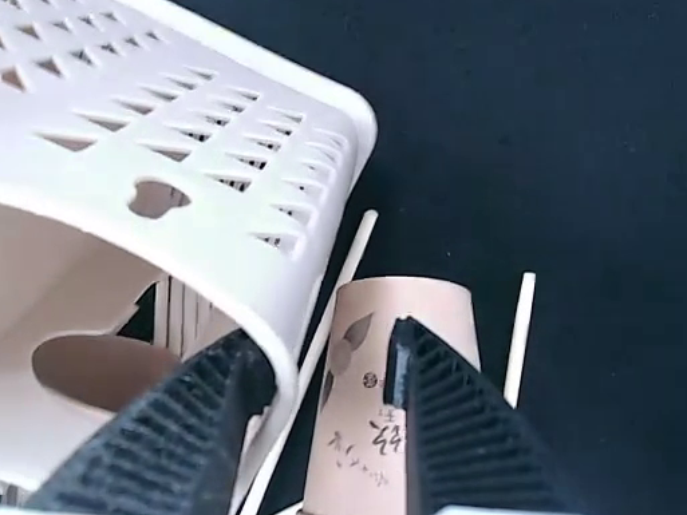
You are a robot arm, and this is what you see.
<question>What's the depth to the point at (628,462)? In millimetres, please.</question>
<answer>About 273mm</answer>
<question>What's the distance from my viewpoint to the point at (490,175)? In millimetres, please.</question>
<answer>About 272mm</answer>
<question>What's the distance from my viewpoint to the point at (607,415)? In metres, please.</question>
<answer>About 0.273m</answer>
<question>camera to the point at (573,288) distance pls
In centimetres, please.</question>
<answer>About 27.3cm</answer>
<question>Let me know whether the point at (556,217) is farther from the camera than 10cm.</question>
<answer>Yes</answer>
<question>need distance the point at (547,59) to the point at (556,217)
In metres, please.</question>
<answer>About 0.070m</answer>
